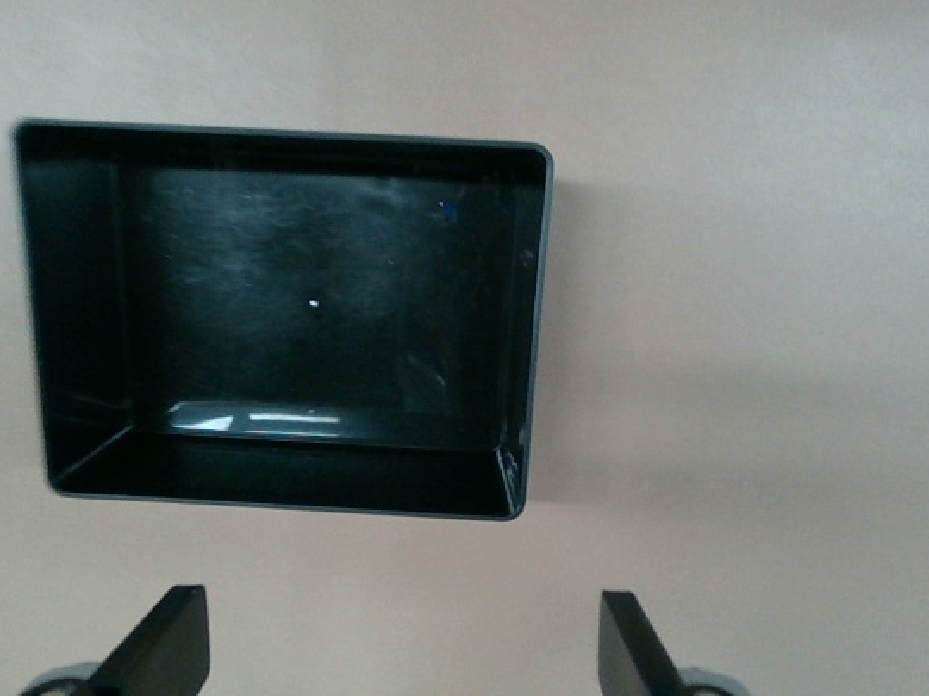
### Can you confirm the glossy black box @ column 528, row 345 lies to the right of the end effector? (Y/N)
Y

### Up or down from the gripper's aim in the wrist cam: how far to the glossy black box @ column 528, row 345 (inches)?
up 1.6 inches

### Depth to the glossy black box @ column 528, row 345, please. Answer in inches.
17.2 inches

